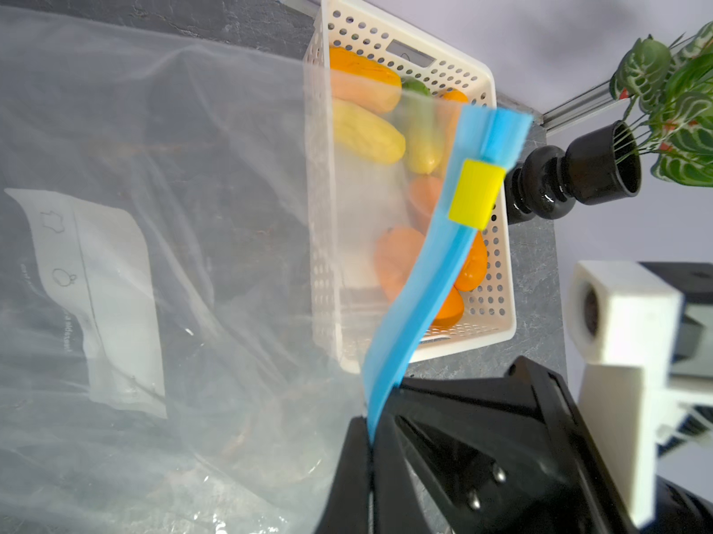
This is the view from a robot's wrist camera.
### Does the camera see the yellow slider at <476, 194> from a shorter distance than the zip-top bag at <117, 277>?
Yes.

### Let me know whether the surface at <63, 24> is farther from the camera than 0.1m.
Yes.

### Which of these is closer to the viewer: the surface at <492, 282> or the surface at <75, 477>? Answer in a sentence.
Out of the surface at <492, 282> and the surface at <75, 477>, closest to the camera is the surface at <75, 477>.

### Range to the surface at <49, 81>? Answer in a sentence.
Measured from the camera, the surface at <49, 81> is 0.241m away.

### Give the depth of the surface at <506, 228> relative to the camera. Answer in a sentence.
The estimated depth of the surface at <506, 228> from the camera is 0.388m.

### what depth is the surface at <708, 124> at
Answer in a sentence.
From where the picture was taken, the surface at <708, 124> is about 0.269m away.

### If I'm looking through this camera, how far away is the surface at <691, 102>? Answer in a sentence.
The range from the camera to the surface at <691, 102> is 0.270m.

